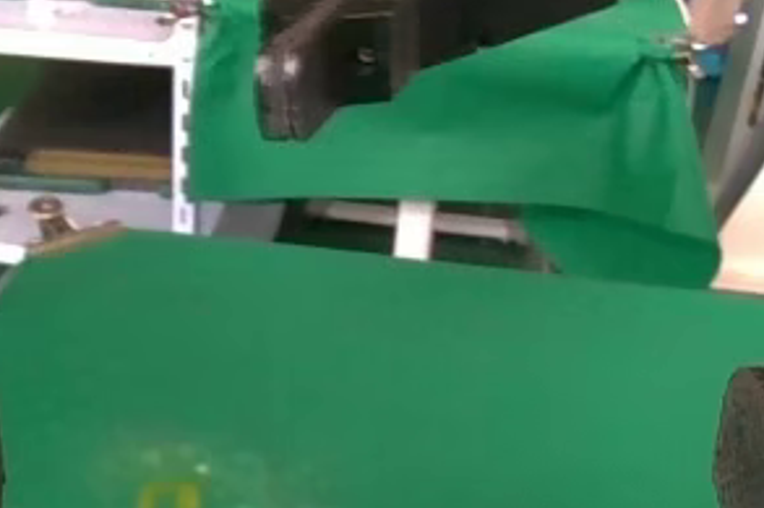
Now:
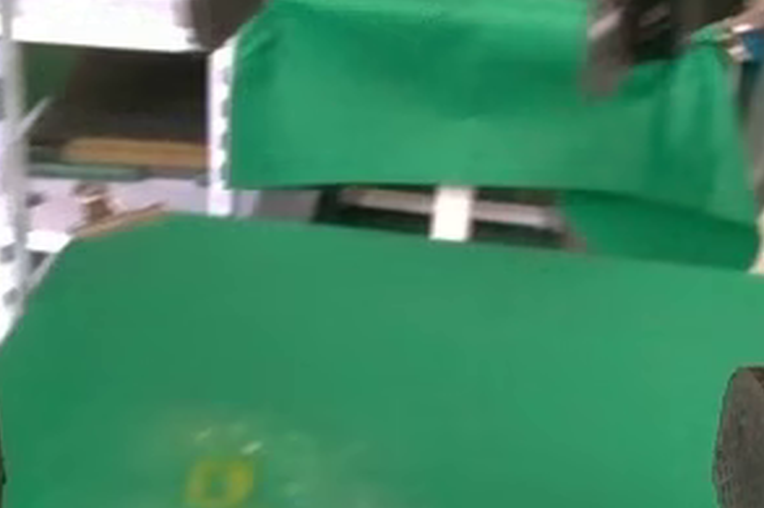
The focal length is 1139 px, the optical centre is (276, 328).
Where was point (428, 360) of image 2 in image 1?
[383, 379]
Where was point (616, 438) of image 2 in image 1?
[569, 458]
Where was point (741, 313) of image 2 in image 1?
[701, 329]
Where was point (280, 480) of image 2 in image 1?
[229, 501]
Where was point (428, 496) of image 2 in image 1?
out of view
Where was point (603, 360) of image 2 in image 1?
[557, 379]
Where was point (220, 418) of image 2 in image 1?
[173, 438]
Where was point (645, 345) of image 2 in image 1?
[598, 363]
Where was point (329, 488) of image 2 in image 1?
out of view
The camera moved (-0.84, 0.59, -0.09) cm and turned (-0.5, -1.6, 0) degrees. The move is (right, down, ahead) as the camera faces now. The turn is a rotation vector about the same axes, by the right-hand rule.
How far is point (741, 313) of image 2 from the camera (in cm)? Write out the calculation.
In image 1: (701, 329)
Lens distortion: small
Without the rotation = (701, 329) rotated by (0.5, 1.6, 0) degrees = (738, 319)
Shift in y = 319 − 313 = 6 px, too small to triangulate
Estimated depth ≈ 75.9 cm
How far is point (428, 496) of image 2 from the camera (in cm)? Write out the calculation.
In image 1: out of view, so can't triangulate
Estimated depth ≈ 59.7 cm
